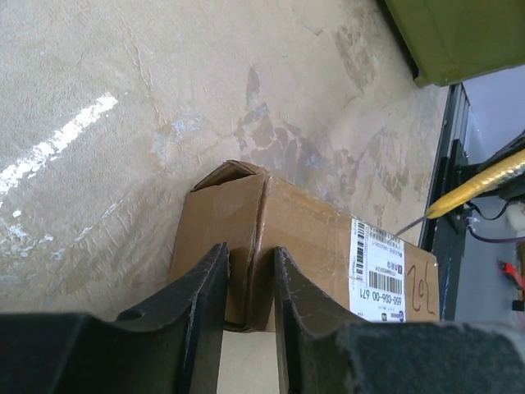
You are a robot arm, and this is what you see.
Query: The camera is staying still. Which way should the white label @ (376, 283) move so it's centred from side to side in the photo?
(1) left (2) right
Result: (1) left
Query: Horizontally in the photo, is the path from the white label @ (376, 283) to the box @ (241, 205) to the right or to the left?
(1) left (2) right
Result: (1) left
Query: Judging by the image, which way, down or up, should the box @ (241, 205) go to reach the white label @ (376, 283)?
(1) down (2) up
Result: (1) down
